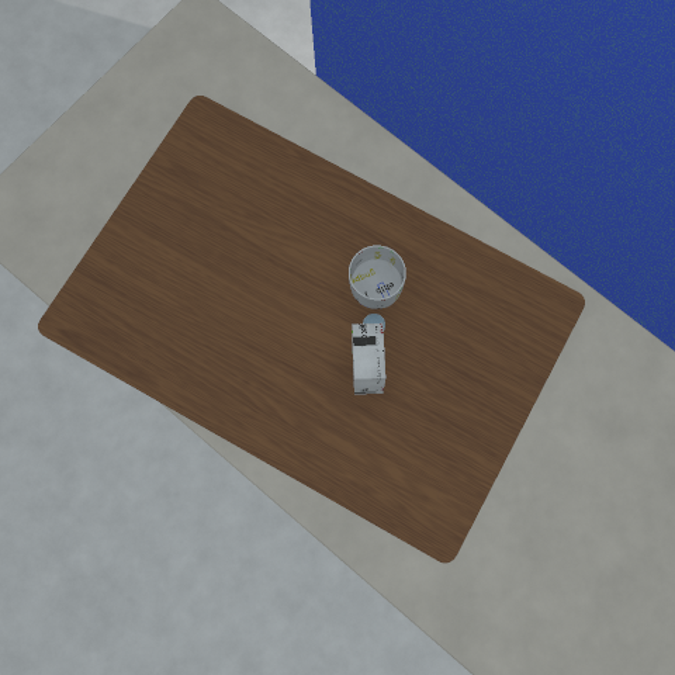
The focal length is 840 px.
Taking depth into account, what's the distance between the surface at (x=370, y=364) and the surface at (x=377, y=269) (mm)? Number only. 195
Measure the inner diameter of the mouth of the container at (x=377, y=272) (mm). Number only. 76
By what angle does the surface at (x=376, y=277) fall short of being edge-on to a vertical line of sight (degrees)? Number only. 90
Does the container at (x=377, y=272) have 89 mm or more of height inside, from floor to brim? no
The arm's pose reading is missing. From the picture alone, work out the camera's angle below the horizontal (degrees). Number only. 76
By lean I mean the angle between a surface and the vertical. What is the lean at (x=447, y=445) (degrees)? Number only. 90
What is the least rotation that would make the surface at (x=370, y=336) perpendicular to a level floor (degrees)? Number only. 90
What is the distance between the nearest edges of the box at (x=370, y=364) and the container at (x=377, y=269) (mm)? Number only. 48
